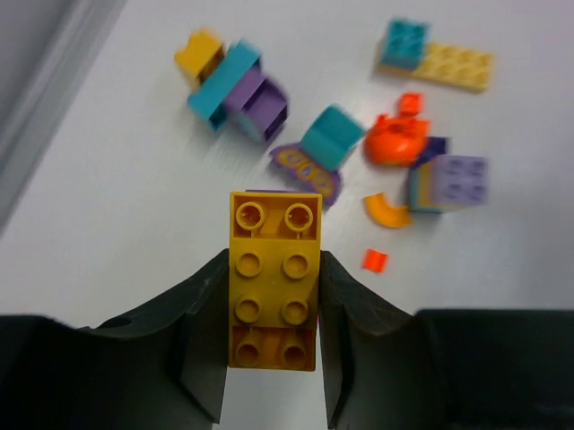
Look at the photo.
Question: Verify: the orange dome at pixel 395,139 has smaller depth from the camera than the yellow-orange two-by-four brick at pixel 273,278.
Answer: Nope.

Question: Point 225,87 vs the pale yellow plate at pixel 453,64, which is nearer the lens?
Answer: Point 225,87.

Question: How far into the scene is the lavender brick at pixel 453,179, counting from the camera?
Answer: 22.8 cm.

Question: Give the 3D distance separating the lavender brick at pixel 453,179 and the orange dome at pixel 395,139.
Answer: 6.3 cm.

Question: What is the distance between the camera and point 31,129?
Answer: 30.4 cm.

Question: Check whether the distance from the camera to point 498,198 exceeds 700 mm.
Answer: Nope.

